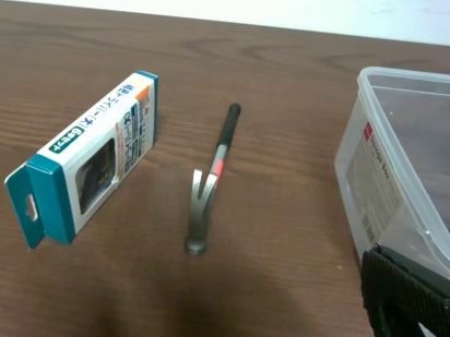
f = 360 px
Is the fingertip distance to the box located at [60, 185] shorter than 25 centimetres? Yes
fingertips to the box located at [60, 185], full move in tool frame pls Left by 7.9 centimetres, down by 5.1 centimetres and forward by 11.8 centimetres
